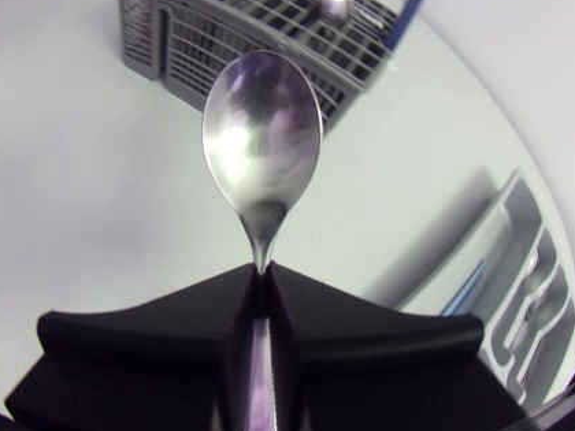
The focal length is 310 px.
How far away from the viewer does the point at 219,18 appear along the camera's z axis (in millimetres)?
166

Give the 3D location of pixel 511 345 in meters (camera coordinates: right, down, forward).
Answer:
(0.294, 0.176, 0.304)

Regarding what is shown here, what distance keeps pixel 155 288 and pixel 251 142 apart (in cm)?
16.0

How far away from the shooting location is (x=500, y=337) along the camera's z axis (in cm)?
28.6

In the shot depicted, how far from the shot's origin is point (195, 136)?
25.9 cm

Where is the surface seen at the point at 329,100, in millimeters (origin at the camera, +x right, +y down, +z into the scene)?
(28, -75, 193)

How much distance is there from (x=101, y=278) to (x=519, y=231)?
1.630ft

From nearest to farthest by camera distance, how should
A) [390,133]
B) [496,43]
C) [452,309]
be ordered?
[452,309], [390,133], [496,43]

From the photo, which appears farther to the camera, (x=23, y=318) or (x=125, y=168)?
(x=125, y=168)

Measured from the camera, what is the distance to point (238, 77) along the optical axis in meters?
0.090

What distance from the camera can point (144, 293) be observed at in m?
0.204

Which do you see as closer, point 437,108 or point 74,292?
point 74,292

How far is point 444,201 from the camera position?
0.342 metres

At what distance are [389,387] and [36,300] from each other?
240 millimetres

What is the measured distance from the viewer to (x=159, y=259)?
216 millimetres

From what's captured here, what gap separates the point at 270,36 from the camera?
16.2cm

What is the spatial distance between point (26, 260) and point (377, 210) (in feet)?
1.034

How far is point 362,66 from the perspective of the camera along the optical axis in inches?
7.08

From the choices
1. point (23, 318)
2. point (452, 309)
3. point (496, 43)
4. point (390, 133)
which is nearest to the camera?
point (23, 318)

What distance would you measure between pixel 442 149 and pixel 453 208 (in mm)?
85

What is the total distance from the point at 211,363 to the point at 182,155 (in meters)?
0.233

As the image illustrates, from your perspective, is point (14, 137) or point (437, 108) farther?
point (437, 108)

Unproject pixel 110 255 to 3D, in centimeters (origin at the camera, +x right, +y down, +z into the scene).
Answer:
(-13.0, 3.2, 20.3)
